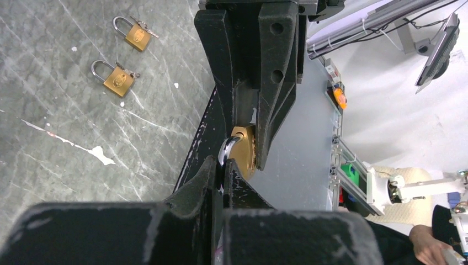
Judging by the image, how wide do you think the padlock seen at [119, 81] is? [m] The padlock seen at [119, 81]: about 0.04 m.
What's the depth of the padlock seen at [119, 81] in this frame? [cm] Roughly 35 cm.
